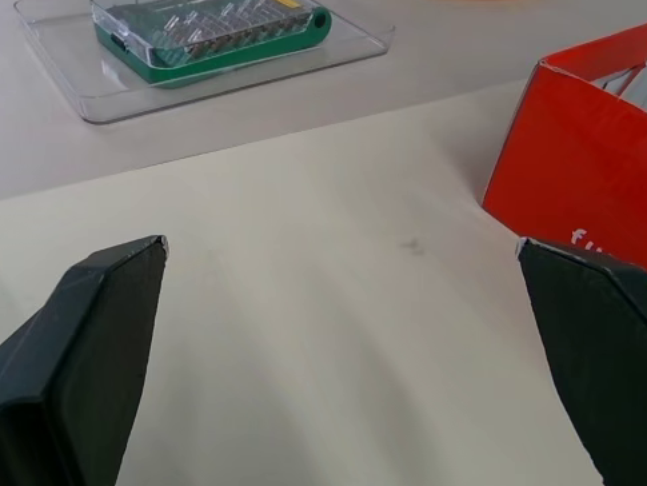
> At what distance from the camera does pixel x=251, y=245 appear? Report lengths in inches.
9.6 inches.
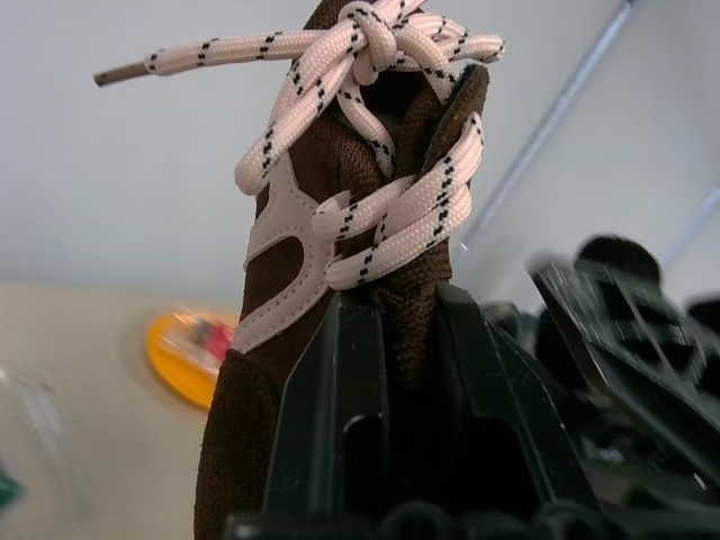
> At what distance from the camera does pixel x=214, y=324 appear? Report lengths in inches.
21.3 inches.
